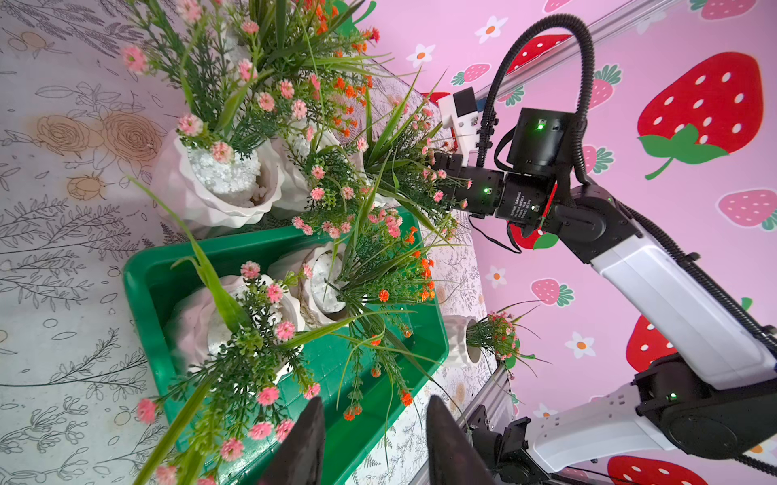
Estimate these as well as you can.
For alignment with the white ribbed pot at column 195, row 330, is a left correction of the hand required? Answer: yes
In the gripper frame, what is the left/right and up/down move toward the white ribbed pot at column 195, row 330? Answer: 130 mm left, 46 mm down
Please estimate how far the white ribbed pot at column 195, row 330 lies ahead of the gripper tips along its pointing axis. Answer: 85 mm
